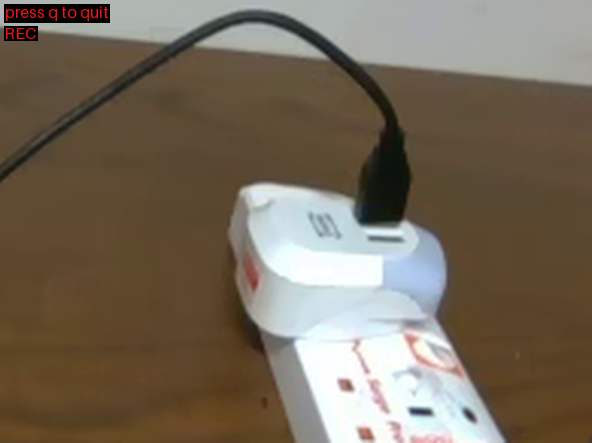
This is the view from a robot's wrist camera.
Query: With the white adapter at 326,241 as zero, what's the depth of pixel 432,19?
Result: ~29.2 centimeters
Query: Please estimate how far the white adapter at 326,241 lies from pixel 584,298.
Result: ~17.0 centimeters
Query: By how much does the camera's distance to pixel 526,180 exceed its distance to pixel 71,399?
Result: ~22.2 centimeters
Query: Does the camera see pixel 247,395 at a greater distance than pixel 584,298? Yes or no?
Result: no
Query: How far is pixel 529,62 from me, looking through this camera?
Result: ~68.0 centimeters
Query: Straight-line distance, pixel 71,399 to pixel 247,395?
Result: ~6.5 centimeters
